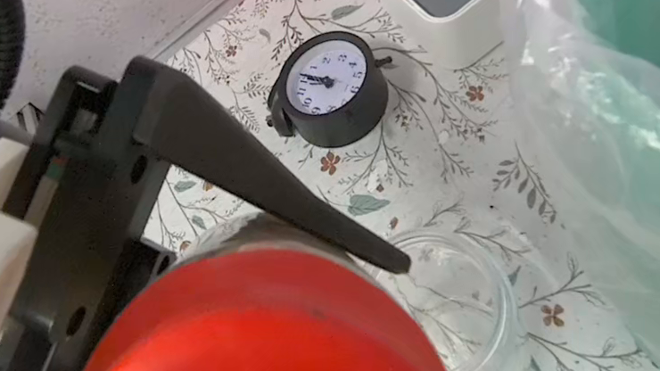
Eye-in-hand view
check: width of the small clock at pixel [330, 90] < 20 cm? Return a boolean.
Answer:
True
